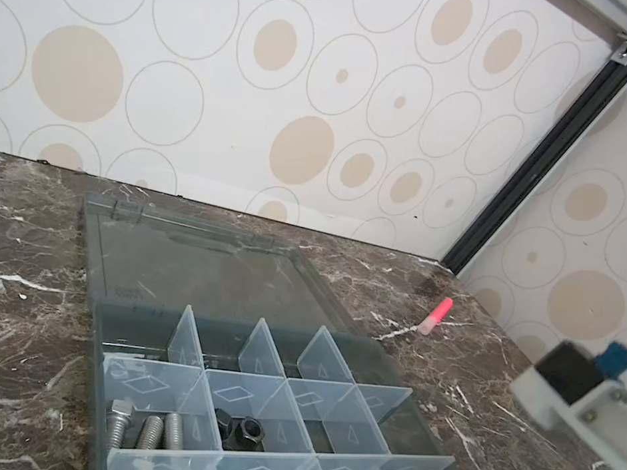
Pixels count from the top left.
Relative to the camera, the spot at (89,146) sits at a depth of 556 millimeters.
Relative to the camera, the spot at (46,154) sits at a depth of 535 millimeters.
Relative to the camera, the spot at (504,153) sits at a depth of 892 millimeters.
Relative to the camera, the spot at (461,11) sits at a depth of 689 millimeters.
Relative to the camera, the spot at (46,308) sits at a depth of 344 millimeters.
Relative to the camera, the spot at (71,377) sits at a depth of 311 millimeters.
